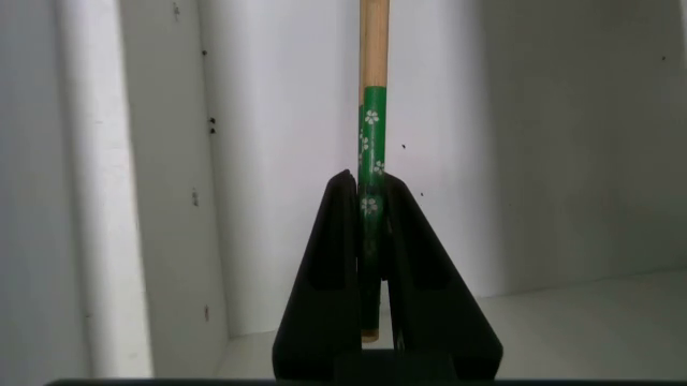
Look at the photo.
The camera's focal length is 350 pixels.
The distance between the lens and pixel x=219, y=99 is 0.249 meters.
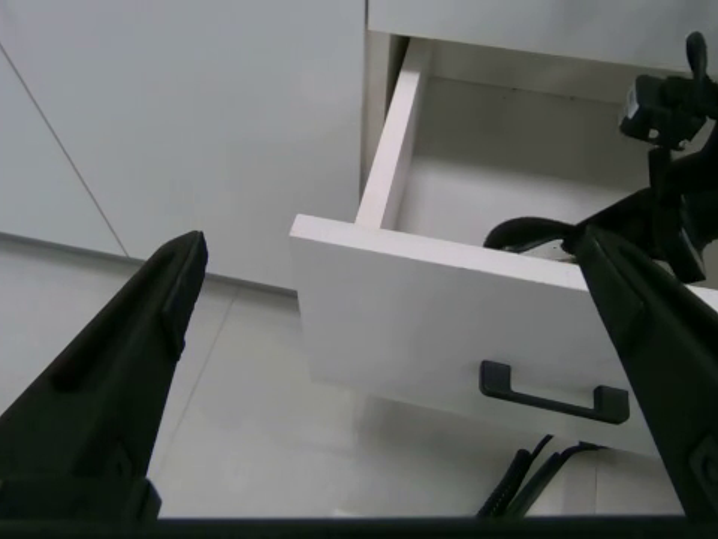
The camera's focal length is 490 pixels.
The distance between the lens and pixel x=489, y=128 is 0.619 meters.
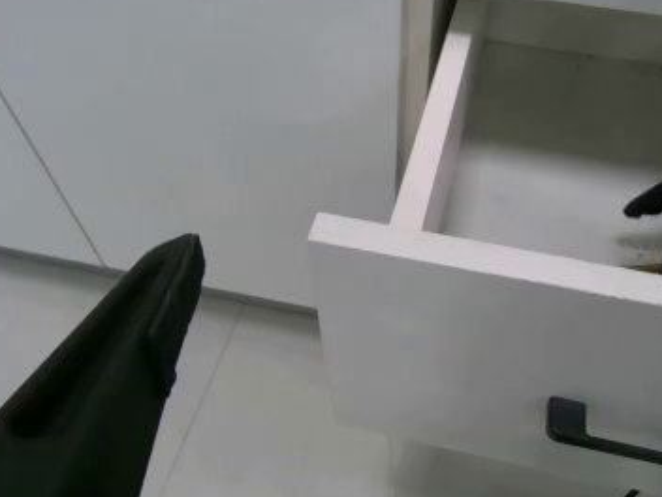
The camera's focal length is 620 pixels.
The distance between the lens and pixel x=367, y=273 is 0.307 meters.
